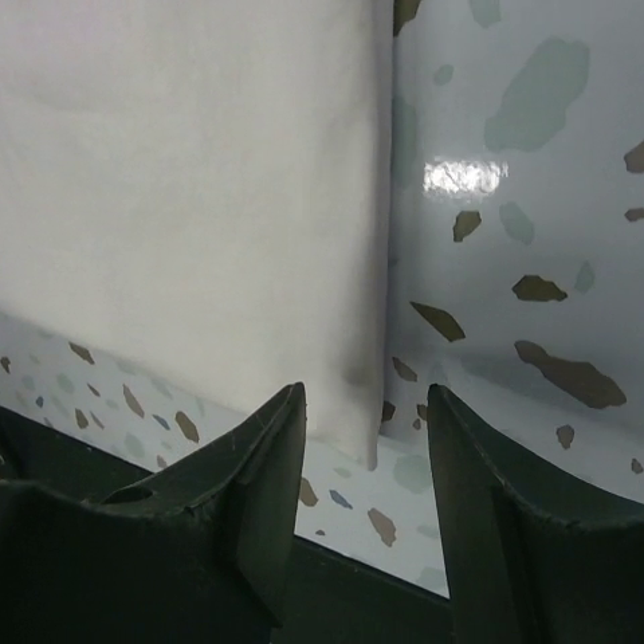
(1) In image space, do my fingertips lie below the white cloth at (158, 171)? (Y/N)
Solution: Y
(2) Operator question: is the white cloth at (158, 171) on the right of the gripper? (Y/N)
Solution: N
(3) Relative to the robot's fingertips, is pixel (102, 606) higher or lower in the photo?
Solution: lower
